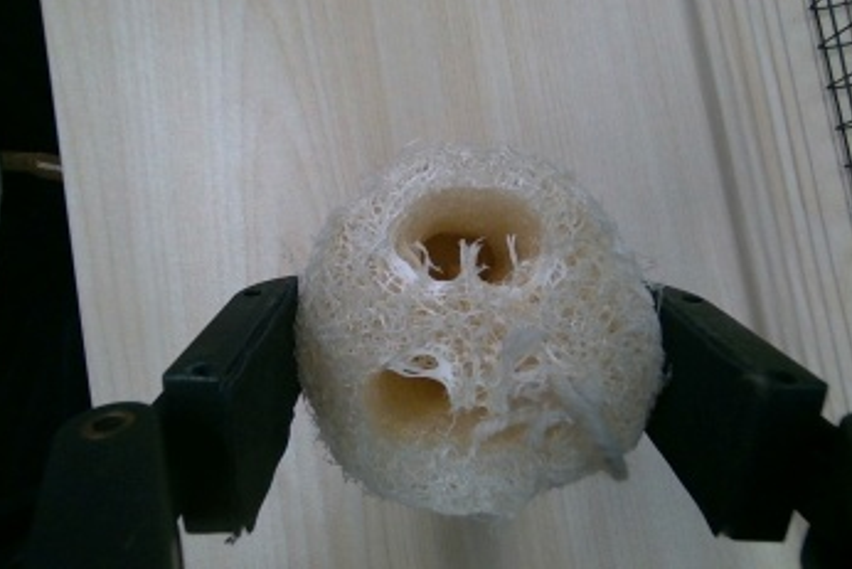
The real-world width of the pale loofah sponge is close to 0.056 m.
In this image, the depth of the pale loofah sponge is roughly 0.078 m.
